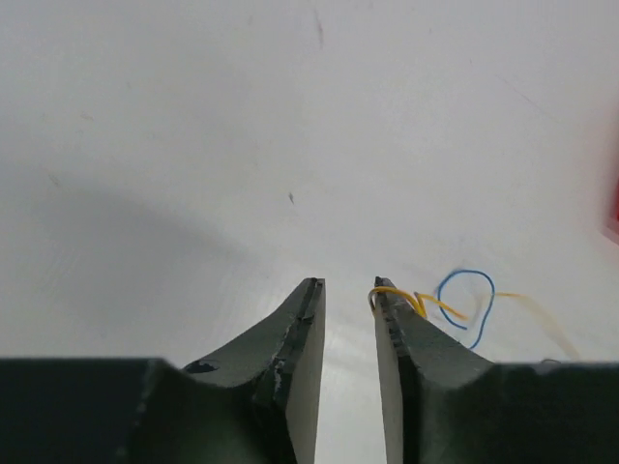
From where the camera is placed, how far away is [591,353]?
0.340 m

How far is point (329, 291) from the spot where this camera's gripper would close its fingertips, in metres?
0.139

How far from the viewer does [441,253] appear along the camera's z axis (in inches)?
12.23

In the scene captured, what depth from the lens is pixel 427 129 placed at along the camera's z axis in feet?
1.047

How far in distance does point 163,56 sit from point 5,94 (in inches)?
3.47

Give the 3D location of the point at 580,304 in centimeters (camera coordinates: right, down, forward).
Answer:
(23.5, 6.3, 34.1)

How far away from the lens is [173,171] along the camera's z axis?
0.271 m

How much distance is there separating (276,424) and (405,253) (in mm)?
247

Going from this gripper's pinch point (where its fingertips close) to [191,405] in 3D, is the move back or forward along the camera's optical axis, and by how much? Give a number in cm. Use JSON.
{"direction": "back", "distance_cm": 10.5}

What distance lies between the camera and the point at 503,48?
347 millimetres

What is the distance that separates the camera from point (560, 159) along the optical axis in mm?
351

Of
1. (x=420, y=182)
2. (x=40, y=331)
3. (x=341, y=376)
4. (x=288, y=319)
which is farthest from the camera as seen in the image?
(x=420, y=182)

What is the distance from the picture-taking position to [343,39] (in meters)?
0.310

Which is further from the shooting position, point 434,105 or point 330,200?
point 434,105

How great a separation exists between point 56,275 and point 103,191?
0.173 ft

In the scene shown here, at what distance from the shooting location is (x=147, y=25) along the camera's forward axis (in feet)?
0.908

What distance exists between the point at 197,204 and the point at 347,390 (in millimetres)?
156

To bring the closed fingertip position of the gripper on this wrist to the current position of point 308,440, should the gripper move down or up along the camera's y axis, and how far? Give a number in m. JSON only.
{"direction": "down", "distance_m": 0.036}

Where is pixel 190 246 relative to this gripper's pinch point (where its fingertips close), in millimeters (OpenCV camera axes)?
(-87, -11, 119)

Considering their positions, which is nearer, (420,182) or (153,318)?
(153,318)

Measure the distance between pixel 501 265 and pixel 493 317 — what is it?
0.042m

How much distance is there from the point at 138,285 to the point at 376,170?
174mm

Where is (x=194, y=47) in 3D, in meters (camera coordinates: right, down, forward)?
(-0.074, -0.120, 0.283)

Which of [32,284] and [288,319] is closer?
[288,319]

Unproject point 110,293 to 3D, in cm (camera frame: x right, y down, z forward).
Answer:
(-11.4, 3.5, 25.5)

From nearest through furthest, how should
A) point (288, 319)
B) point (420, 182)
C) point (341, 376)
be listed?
point (288, 319), point (341, 376), point (420, 182)

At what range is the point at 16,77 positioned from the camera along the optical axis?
0.256 meters
